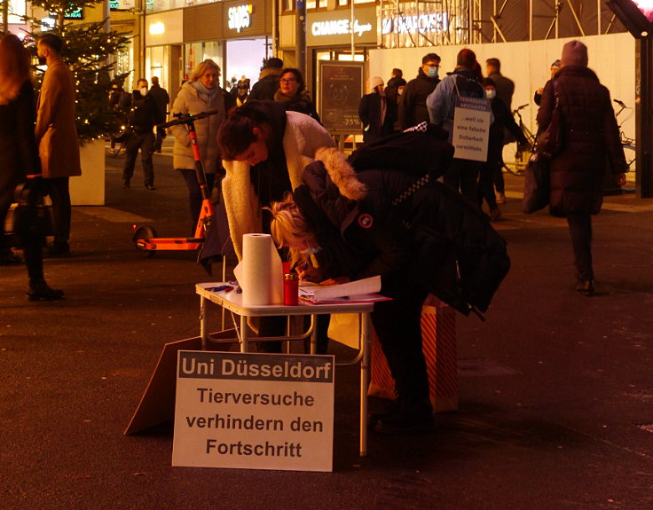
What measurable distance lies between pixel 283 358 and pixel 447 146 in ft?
4.17

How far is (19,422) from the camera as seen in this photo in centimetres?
603

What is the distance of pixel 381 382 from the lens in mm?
6555

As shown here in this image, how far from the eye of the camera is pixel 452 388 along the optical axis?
6297 mm

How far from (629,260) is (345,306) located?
22.5 ft

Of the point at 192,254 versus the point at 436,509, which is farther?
the point at 192,254

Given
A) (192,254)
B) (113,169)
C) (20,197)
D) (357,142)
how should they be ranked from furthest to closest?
1. (357,142)
2. (113,169)
3. (192,254)
4. (20,197)

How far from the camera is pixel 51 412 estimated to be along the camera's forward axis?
6207mm

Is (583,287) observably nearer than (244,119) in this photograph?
No

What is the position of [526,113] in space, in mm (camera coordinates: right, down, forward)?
(3739, -2653, 22844)

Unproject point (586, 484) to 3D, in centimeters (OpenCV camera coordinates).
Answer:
(110, 97, 516)

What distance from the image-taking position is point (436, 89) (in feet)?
43.3

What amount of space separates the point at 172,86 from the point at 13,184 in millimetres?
46149

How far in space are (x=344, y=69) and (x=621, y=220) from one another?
4.79 meters

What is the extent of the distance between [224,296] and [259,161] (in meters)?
0.85

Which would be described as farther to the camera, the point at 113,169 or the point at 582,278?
the point at 113,169

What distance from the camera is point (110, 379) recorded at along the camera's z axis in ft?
22.8

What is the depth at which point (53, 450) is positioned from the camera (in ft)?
18.3

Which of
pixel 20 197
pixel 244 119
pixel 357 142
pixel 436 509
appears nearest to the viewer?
pixel 436 509

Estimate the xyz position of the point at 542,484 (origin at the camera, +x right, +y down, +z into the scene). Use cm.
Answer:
(91, 97, 516)

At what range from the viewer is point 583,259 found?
978 centimetres

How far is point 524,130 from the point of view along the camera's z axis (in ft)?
73.8

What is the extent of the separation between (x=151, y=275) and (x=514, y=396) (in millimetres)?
4959
